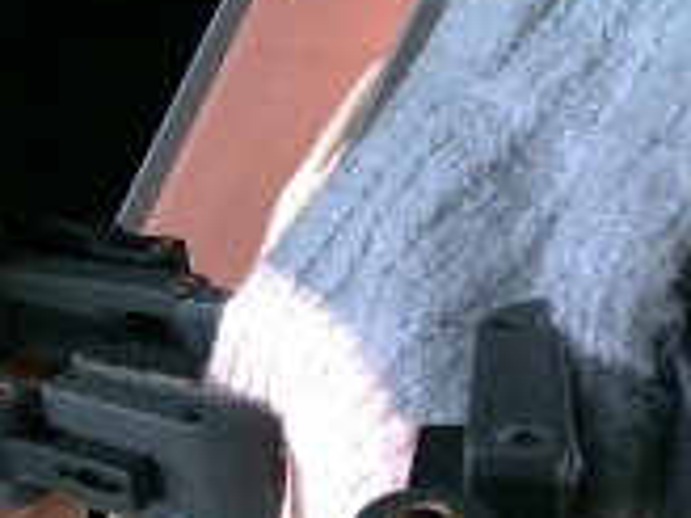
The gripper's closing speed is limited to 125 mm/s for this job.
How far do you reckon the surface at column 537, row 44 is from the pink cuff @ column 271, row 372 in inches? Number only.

2.5

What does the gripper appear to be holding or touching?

A knitted fabric item

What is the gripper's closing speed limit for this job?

125 mm/s

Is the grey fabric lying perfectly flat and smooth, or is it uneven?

The grey fabric is uneven, with visible ridges and soft folds.

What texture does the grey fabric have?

The grey fabric has a ribbed, fuzzy knit texture.

